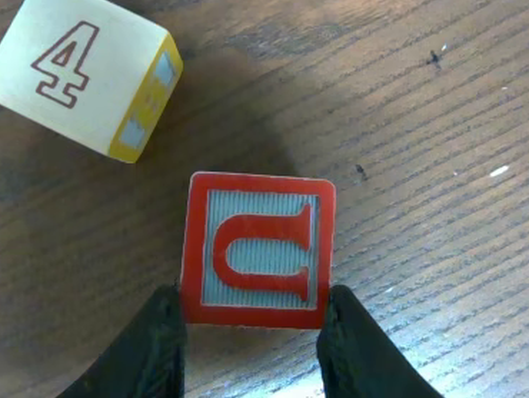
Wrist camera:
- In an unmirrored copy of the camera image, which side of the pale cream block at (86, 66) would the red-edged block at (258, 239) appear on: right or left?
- right
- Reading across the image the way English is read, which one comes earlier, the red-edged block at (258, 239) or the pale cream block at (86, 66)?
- the pale cream block
